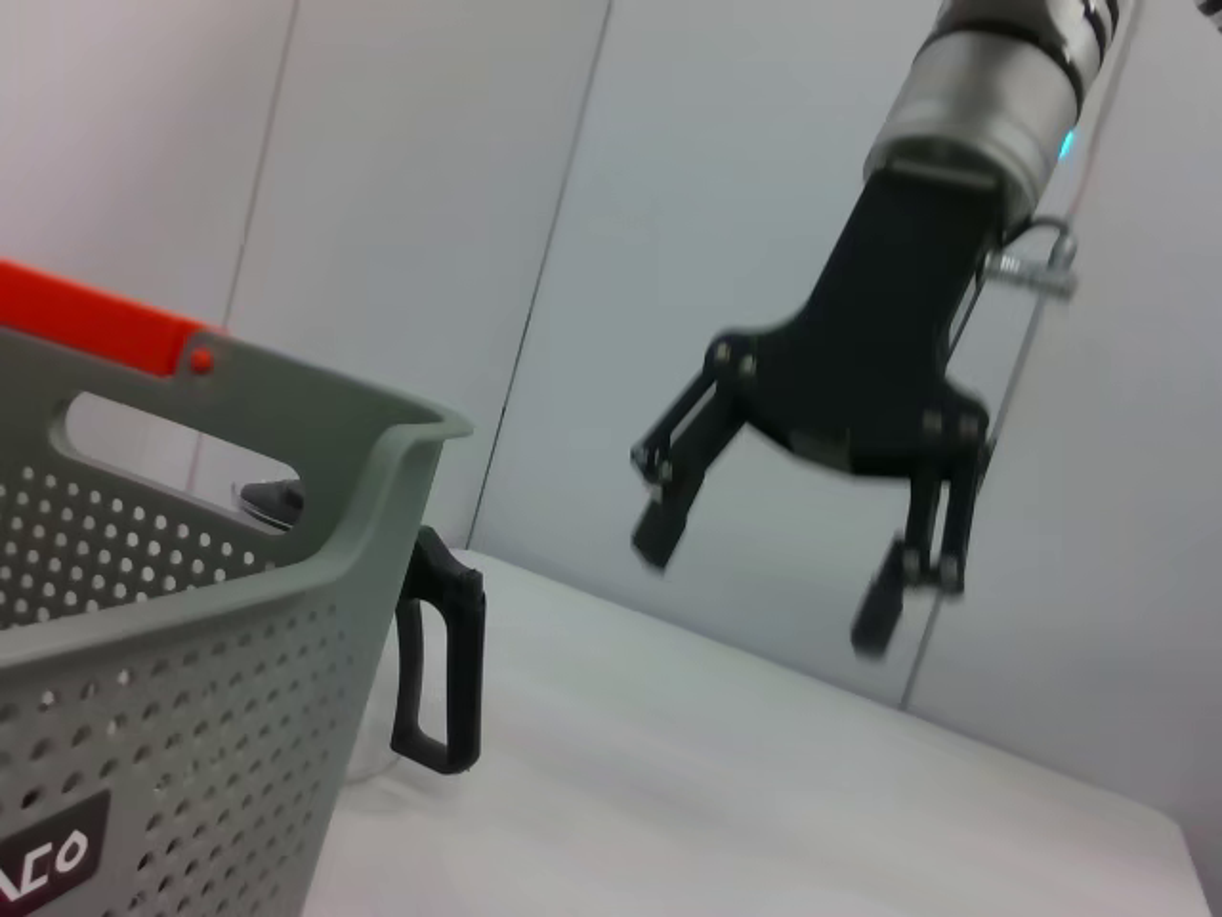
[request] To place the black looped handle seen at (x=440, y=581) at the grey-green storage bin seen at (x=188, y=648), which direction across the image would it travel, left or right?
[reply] Left
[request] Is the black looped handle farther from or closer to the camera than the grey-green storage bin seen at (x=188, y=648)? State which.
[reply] Farther
